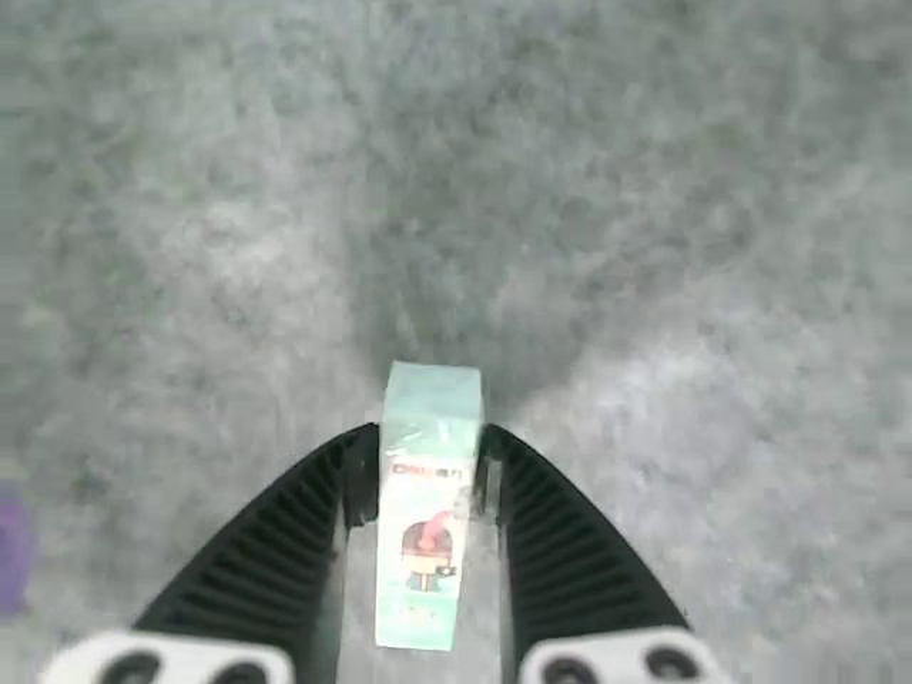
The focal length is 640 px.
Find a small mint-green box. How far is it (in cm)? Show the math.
Position in the image: (422, 557)
Opposite edges: (379, 502), (467, 512)
Size in pixels = √((467 - 379)² + (512 - 502)²) = 89 px
Real size ≈ 1.7 cm
Distance from the camera = focal length · real size / size in pixels = 640 · 1.7 / 89 = 12.2 cm
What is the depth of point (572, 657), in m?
0.07
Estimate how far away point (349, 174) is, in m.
0.11
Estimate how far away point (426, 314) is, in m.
0.12
